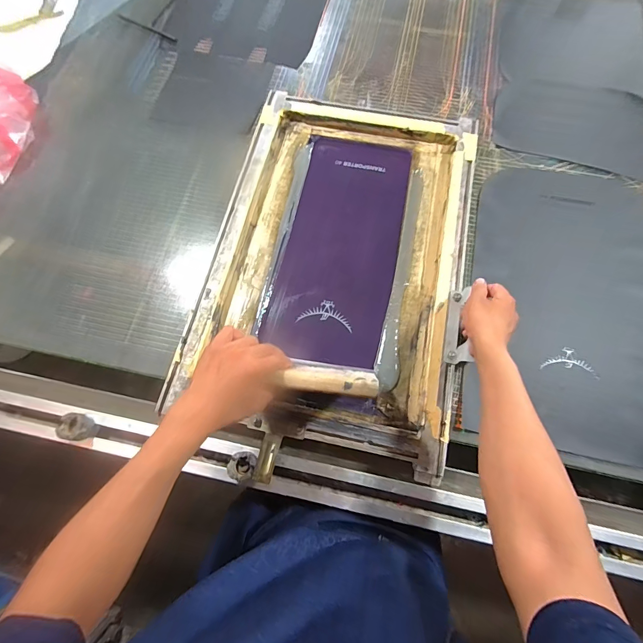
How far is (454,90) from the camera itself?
2.425 ft

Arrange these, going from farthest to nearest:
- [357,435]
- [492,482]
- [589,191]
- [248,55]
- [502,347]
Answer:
[248,55], [589,191], [357,435], [502,347], [492,482]

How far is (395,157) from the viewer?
687mm

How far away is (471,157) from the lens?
65.4 cm

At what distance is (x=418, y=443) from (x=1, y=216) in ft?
2.86

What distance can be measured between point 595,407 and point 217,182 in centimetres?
75.4

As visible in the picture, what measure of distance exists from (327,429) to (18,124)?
0.83 m

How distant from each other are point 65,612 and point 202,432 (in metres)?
0.17

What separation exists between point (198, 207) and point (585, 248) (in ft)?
2.30

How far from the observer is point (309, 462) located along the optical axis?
1.659 feet

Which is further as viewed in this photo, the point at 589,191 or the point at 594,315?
the point at 589,191

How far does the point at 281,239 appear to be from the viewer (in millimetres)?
644

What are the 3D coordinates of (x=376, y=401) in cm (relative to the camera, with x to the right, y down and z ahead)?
(8.5, 12.2, 54.3)

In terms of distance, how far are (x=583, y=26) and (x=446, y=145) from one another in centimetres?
50.0

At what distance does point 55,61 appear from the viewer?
82.1cm

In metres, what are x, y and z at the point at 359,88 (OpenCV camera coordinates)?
(0.083, -0.505, 0.753)

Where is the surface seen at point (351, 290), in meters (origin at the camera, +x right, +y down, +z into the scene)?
(0.051, -0.053, 0.605)

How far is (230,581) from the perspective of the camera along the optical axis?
1.070 feet

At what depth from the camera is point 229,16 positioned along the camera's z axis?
834 mm

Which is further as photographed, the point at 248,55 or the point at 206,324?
the point at 248,55

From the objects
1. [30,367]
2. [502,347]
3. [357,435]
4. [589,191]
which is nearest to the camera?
[502,347]

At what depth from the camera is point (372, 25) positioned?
0.82m

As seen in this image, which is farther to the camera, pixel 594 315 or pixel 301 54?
pixel 301 54
